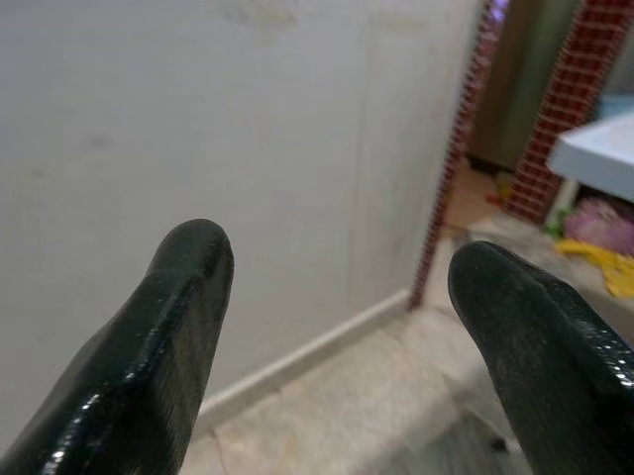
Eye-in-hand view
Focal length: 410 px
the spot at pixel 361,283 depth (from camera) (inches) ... 39.4
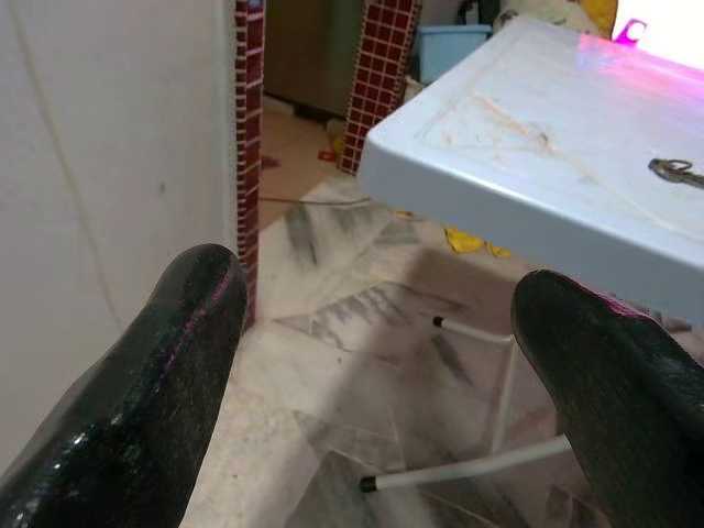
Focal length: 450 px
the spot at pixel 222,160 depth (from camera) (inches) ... 29.4
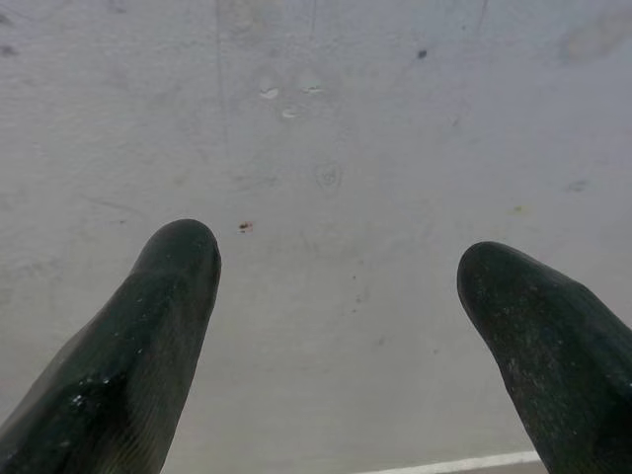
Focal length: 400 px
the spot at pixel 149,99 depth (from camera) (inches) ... 13.1
